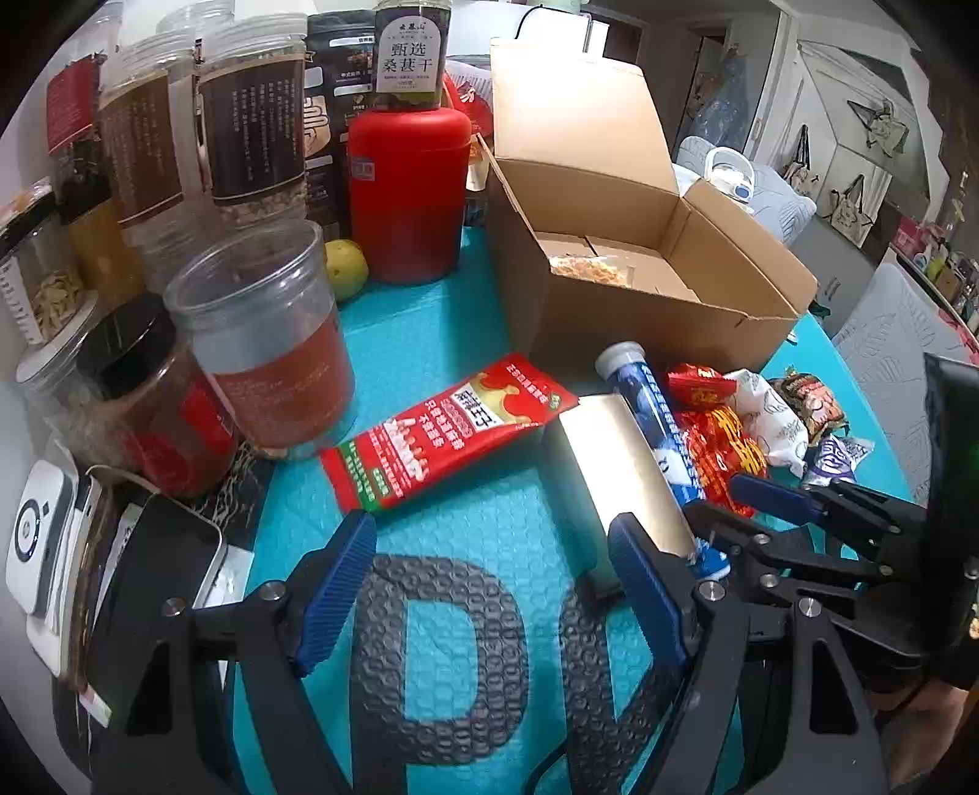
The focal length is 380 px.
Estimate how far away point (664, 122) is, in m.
2.102
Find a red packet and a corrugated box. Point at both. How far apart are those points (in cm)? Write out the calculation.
Red packet: at (416, 448), depth ~ 18.3 cm
Corrugated box: at (582, 178), depth ~ 33.9 cm
Difference across the image ~ 30.4 cm
Depth difference = 33.9 - 18.3 = 15.6 cm
Total distance = sqrt(difference across the image**2 + depth difference**2) = sqrt(30.4**2 + 15.6**2) = 34.2 cm
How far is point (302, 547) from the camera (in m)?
0.164
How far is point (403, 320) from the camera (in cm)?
28.1
